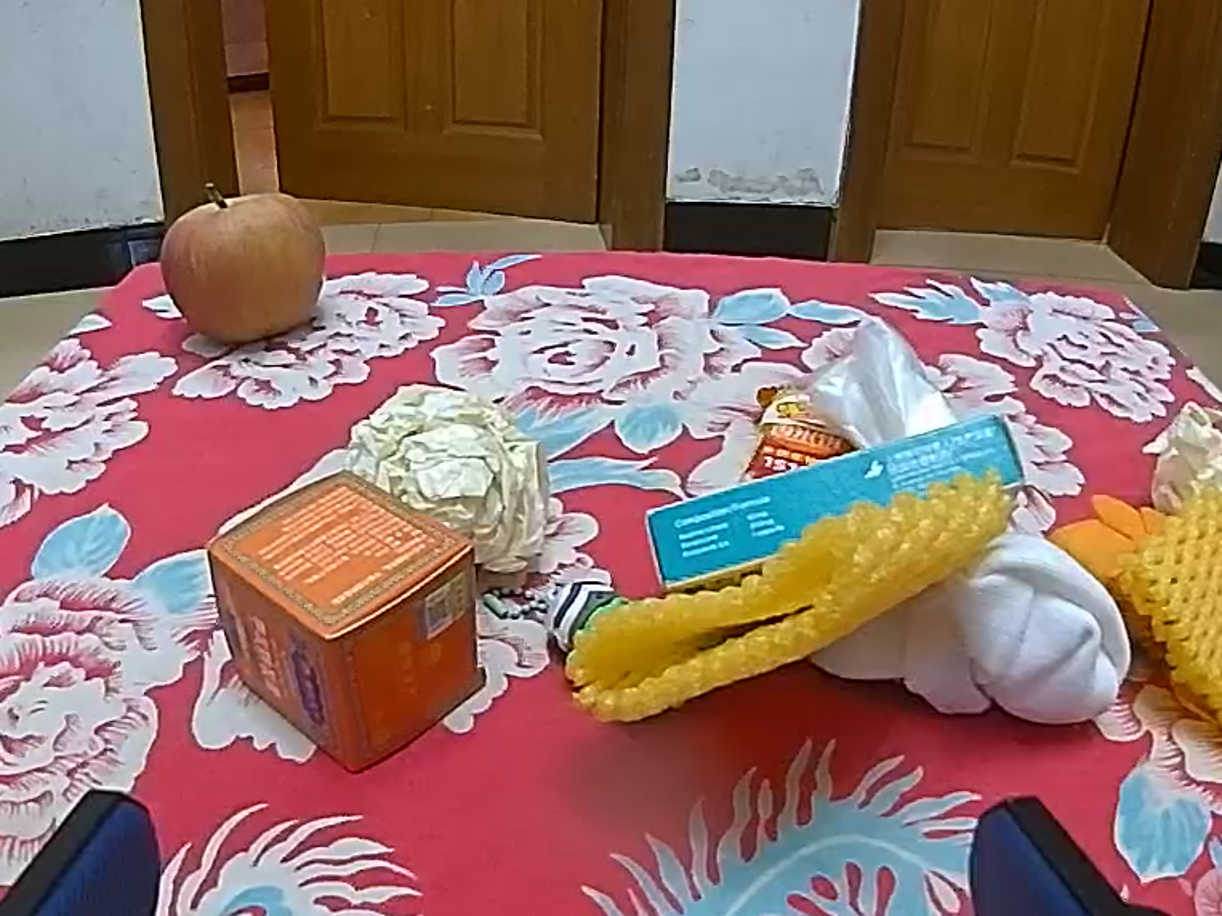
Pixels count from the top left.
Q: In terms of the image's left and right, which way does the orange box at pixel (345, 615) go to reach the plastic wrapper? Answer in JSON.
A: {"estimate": "right"}
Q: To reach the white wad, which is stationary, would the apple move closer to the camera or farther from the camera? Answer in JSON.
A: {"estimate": "closer"}
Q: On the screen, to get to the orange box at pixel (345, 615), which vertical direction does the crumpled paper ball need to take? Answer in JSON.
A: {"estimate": "down"}
